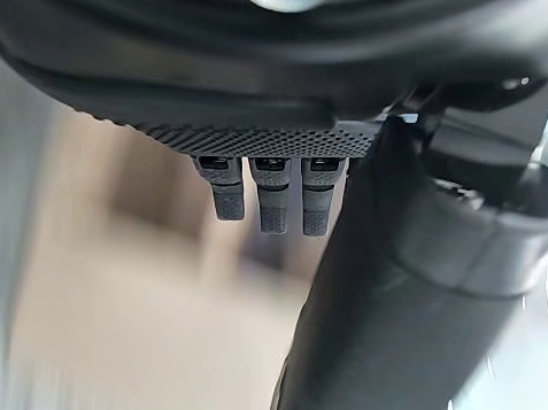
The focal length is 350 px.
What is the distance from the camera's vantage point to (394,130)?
0.197 feet

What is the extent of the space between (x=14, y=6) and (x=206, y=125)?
1.28 inches

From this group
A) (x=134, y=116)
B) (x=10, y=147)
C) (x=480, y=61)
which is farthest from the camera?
(x=10, y=147)

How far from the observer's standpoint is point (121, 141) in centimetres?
80.5

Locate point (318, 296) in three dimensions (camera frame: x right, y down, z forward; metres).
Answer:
(0.009, 0.019, 0.072)

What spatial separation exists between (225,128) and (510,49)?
0.05 m

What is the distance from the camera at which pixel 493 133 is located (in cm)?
5.2

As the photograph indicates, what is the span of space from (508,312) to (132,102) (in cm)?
7.6

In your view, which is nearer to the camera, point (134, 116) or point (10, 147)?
point (134, 116)

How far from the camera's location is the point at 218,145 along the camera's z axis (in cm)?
11.1

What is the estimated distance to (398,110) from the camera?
0.195 feet

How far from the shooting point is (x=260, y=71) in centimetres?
5.5

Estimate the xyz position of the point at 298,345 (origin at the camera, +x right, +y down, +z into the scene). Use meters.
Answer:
(0.005, 0.032, 0.078)

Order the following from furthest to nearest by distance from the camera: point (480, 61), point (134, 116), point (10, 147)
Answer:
1. point (10, 147)
2. point (134, 116)
3. point (480, 61)

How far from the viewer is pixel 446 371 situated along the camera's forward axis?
63 mm

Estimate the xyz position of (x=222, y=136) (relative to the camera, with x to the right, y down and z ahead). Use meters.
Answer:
(-0.015, -0.020, 0.105)

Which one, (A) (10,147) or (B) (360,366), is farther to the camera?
(A) (10,147)

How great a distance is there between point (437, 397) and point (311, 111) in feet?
0.20

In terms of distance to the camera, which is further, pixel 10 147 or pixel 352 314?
pixel 10 147

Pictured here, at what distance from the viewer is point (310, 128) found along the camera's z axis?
0.07 m

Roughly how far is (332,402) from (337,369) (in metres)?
0.01

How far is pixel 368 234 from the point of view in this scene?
60 millimetres
